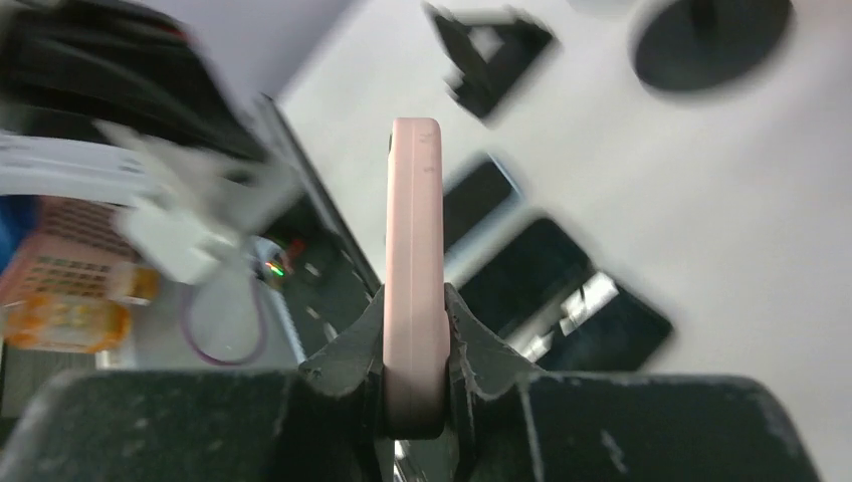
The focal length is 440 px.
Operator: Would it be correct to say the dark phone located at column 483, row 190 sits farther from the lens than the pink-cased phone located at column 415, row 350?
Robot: Yes.
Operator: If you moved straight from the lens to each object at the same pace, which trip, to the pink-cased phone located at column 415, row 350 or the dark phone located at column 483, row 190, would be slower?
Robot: The dark phone.
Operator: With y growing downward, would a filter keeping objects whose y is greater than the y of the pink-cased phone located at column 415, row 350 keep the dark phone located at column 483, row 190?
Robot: No.
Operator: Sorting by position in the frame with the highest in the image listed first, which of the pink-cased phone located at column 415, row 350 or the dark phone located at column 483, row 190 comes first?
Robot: The dark phone.
